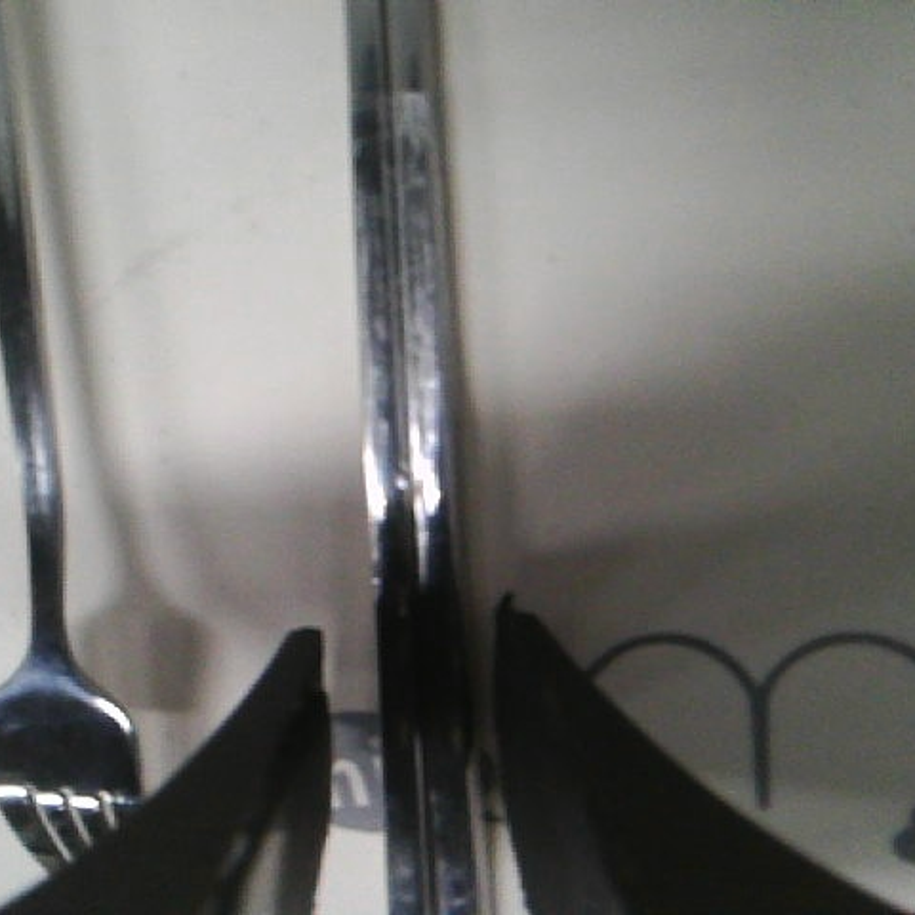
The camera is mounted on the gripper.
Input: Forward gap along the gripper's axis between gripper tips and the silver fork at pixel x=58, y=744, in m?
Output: 0.007 m
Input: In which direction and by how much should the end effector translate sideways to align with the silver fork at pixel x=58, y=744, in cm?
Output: 4.9 cm to the left
